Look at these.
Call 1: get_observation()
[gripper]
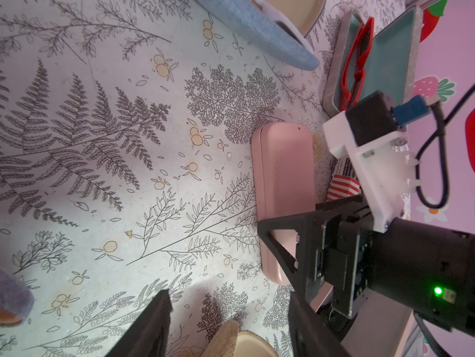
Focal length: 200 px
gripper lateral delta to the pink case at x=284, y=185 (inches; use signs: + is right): 2
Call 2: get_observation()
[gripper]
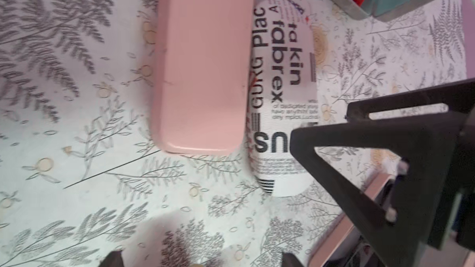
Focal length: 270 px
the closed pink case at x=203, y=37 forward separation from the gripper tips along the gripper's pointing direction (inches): 5
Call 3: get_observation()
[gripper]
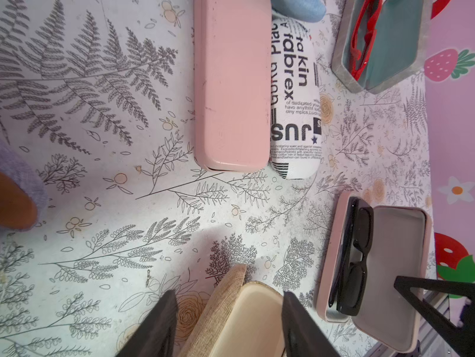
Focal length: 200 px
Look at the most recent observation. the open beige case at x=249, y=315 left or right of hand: right
